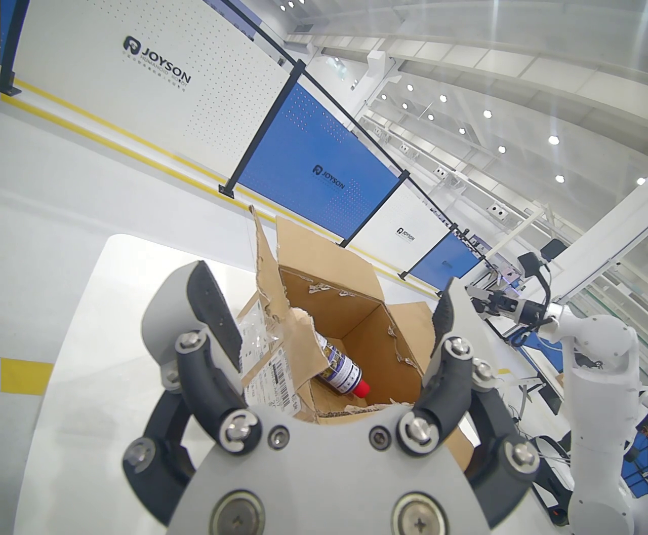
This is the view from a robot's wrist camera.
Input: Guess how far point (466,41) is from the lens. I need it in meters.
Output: Around 5.828 m.
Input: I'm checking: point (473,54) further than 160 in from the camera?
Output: Yes
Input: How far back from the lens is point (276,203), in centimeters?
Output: That's 235.8 cm.
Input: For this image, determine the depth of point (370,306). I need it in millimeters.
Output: Roughly 572 mm from the viewpoint.
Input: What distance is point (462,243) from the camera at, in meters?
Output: It's 3.678 m away.
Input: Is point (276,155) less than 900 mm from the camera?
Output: No
